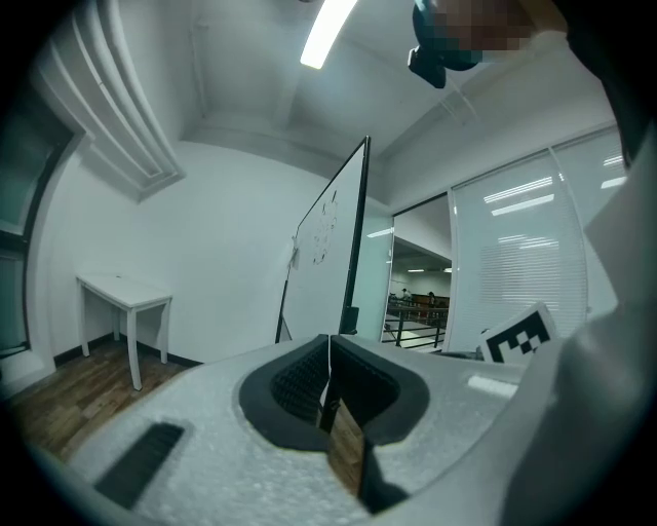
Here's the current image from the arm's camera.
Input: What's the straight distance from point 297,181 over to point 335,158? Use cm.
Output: 85.0
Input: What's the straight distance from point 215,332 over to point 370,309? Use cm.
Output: 183.4
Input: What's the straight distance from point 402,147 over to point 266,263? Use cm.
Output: 291.0
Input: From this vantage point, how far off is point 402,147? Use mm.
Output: 2226
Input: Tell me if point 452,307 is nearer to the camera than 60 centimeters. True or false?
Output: False
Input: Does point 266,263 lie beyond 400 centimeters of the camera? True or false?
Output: False
